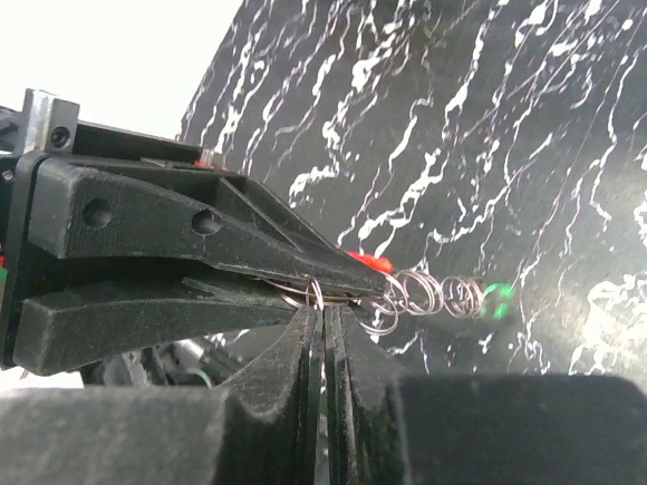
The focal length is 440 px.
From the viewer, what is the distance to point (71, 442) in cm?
3.1

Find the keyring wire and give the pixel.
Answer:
[317, 292]

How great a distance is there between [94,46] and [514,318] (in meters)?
0.573

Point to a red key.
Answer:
[369, 261]

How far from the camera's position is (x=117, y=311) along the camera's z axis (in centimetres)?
12.9

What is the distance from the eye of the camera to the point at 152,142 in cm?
16.3

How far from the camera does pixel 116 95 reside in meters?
0.593

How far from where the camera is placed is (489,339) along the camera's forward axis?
0.364m

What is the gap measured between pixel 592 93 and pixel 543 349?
231 mm

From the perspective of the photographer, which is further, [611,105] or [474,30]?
[474,30]

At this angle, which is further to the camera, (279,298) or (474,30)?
(474,30)

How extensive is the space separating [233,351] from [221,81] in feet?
1.237

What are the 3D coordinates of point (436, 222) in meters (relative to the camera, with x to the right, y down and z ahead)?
(0.108, -0.019, 0.417)

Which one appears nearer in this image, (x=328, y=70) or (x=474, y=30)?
(x=474, y=30)

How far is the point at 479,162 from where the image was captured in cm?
41.5

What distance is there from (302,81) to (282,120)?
0.056 m

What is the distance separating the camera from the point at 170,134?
64.7 cm

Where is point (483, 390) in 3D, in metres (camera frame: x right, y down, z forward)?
(0.012, 0.011, 0.033)

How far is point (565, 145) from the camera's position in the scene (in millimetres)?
382

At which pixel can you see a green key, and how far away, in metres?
(498,299), 0.371 metres
